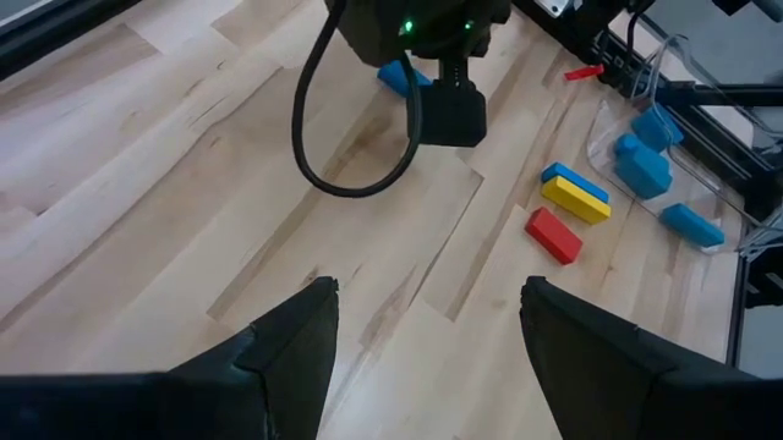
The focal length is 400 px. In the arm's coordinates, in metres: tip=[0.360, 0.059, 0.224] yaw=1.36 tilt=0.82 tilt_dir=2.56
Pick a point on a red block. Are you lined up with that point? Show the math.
Red block: pixel (545, 226)
Where the gripper would land, going straight down: (304, 357)
Gap right in the image ≈ 0.237 m
Gap up in the image ≈ 0.136 m
Image right, in the arm's axes = (cos(yaw), sin(yaw)) = (cos(1.36), sin(1.36)) = (0.209, 0.978)
Image up, in the arm's axes = (-sin(yaw), cos(yaw)) = (-0.978, 0.209)
Move = gap right × image right + gap up × image up = 0.237 × (0.209, 0.978) + 0.136 × (-0.978, 0.209) = (-0.083, 0.260) m
Goal = tip + move = (0.360, 0.059) + (-0.083, 0.260) = (0.277, 0.319) m
Length of the move = √((-0.083)² + 0.260²) = 0.273 m
Lined up (within 0.02 m)? 0.273 ≥ 0.02, so no
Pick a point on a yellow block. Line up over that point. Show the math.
Yellow block: pixel (560, 191)
Where the gripper would land, going straight down: (304, 357)
Gap right in the image ≈ 0.259 m
Gap up in the image ≈ 0.178 m
Image right, in the arm's axes = (cos(yaw), sin(yaw)) = (cos(1.36), sin(1.36)) = (0.209, 0.978)
Image up, in the arm's axes = (-sin(yaw), cos(yaw)) = (-0.978, 0.209)
Move = gap right × image right + gap up × image up = 0.259 × (0.209, 0.978) + 0.178 × (-0.978, 0.209) = (-0.120, 0.291) m
Goal = tip + move = (0.360, 0.059) + (-0.120, 0.291) = (0.240, 0.350) m
Length of the move = √((-0.120)² + 0.291²) = 0.315 m
Lined up already (within 0.02 m)? 0.315 ≥ 0.02, so no
